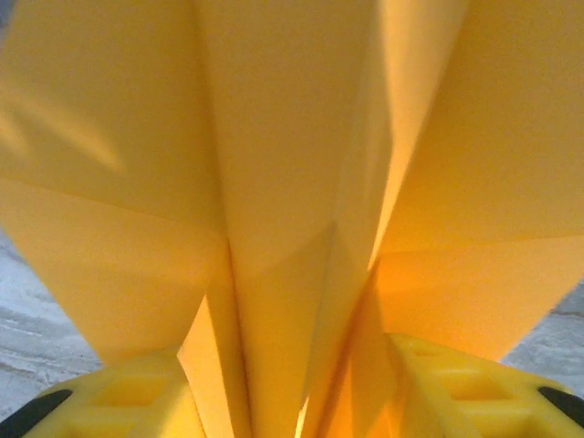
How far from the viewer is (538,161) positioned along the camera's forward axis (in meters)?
0.073

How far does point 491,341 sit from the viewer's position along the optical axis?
0.085 metres

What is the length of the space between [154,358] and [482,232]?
7.7cm

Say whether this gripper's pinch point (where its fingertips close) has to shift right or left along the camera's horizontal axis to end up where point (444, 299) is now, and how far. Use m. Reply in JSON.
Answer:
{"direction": "right", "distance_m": 0.034}

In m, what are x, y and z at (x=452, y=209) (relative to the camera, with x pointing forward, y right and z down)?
(0.079, 0.035, -0.002)

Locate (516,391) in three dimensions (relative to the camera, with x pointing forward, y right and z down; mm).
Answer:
(62, 38, 30)

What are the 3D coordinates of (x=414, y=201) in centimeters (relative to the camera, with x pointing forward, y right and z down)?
(7.9, 2.6, -0.4)

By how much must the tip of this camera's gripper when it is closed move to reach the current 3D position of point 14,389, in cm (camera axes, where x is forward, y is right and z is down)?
(0.4, -7.8, 1.1)

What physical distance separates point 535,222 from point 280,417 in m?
0.074

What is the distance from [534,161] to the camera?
0.241ft

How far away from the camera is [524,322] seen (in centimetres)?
8.4

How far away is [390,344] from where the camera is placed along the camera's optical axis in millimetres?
82

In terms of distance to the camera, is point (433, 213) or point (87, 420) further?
point (433, 213)

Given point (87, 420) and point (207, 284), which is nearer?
point (87, 420)

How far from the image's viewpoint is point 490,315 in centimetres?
8.4

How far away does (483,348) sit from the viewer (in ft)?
0.282

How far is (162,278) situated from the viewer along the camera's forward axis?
79 mm

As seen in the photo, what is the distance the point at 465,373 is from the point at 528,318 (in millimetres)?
26

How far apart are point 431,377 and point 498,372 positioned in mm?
14

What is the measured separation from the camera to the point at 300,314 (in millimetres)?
75

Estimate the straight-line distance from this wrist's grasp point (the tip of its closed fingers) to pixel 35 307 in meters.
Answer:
0.072

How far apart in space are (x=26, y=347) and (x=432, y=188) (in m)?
0.112

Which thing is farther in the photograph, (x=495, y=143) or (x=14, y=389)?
(x=14, y=389)

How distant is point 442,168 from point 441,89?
0.016 m
